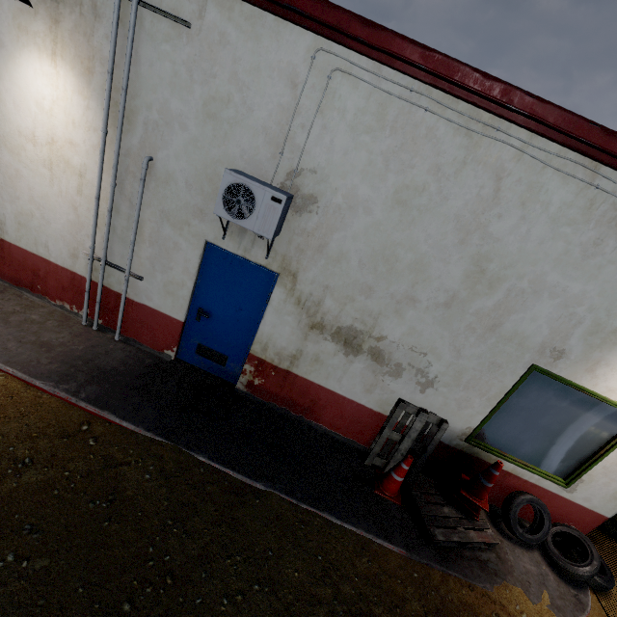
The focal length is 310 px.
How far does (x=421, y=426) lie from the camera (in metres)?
4.61

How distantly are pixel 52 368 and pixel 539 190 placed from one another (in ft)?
21.1

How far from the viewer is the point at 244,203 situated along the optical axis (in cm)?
367

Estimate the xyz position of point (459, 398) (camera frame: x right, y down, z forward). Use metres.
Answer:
(2.21, 1.32, 4.53)

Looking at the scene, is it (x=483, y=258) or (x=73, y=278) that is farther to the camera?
(x=73, y=278)

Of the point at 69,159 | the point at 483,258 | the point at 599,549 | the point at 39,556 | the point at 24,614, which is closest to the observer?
the point at 24,614

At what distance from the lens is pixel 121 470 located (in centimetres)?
346

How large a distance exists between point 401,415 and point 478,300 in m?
2.09

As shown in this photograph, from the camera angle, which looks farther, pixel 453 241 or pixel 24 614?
pixel 453 241

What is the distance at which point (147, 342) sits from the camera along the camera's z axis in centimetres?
516

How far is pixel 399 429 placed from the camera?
4793 millimetres

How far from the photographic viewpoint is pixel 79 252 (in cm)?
473

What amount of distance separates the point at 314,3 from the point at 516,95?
7.26 feet

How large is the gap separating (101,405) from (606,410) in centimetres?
681

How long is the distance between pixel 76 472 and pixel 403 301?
426cm

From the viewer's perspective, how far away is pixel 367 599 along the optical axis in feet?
11.0

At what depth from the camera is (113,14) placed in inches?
133

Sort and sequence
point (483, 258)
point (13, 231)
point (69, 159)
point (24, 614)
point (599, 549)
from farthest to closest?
point (599, 549) > point (13, 231) > point (69, 159) > point (483, 258) > point (24, 614)

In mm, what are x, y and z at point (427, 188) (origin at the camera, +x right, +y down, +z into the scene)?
(1385, -1397, 3590)

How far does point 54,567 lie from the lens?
2.64 meters

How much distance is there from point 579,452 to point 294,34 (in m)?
6.67

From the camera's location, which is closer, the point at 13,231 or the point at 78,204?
the point at 78,204

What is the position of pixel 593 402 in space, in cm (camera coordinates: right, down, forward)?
(392, 129, 425)
